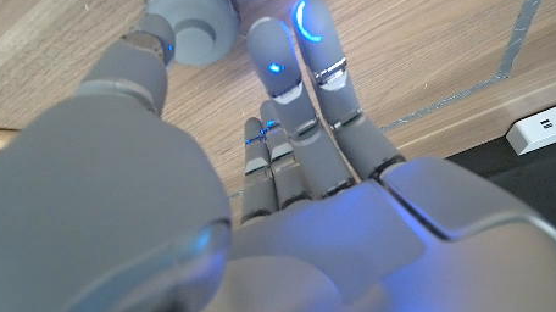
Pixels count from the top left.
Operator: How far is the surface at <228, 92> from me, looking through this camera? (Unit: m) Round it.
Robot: 0.26 metres.
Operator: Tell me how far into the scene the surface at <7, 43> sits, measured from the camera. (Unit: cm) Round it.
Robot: 18 centimetres.
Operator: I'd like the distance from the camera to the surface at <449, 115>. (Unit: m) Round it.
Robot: 0.40 metres.
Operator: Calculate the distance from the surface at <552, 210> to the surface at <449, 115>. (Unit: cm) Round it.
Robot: 28 centimetres.
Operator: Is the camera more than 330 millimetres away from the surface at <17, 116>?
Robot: No.
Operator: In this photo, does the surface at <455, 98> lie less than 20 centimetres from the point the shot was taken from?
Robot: No.
